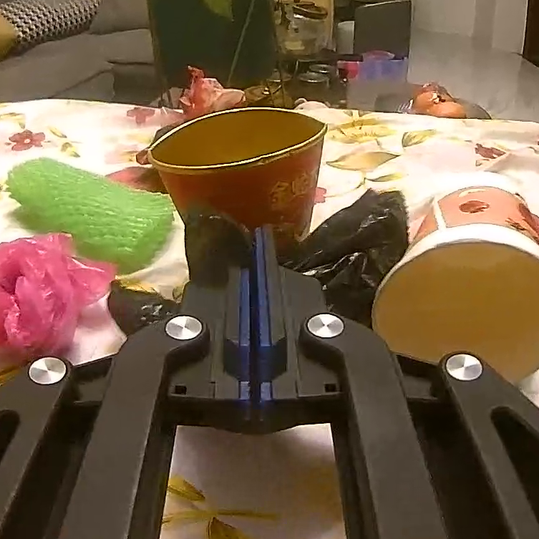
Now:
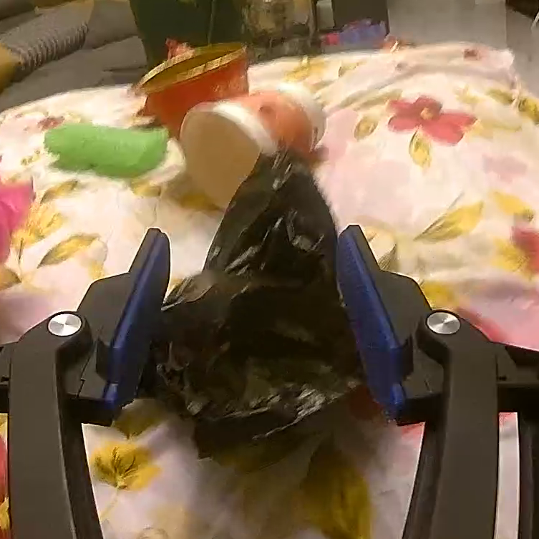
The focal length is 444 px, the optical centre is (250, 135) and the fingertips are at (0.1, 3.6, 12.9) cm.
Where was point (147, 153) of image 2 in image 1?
[144, 238]
